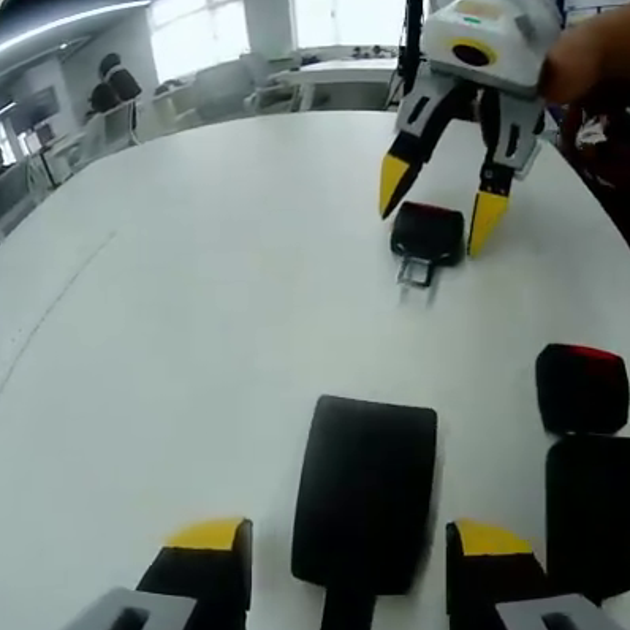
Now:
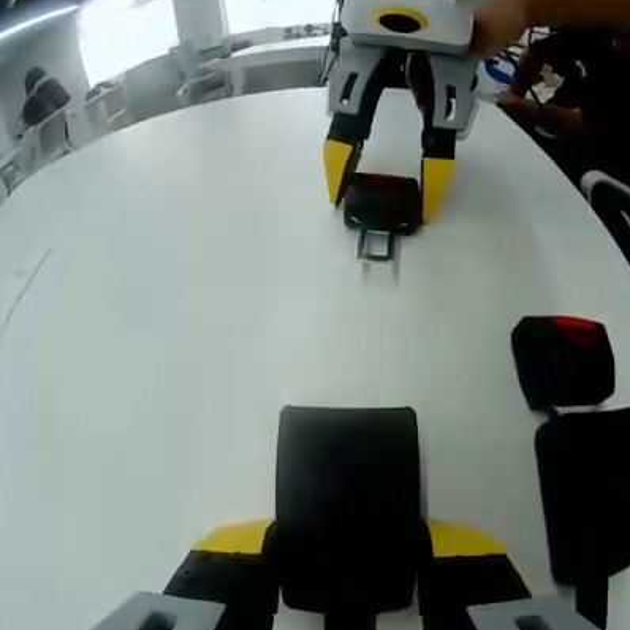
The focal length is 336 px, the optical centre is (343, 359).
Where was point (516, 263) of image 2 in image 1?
[550, 296]
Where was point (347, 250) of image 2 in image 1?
[389, 273]
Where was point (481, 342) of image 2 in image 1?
[507, 364]
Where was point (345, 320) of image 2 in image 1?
[384, 330]
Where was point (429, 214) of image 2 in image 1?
[475, 247]
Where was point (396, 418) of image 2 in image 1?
[420, 417]
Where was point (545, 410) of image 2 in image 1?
[558, 432]
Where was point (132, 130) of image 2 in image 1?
[197, 132]
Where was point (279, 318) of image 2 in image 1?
[324, 322]
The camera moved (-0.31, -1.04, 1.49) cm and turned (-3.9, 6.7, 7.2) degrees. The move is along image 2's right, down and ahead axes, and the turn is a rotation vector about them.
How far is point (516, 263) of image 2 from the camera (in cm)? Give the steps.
In image 1: (550, 296)
Lens distortion: too large to triangulate
Depth by eye ≈ 20.0 cm
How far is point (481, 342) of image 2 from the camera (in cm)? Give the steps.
In image 1: (507, 364)
Lens distortion: too large to triangulate
Depth by eye ≈ 16.8 cm
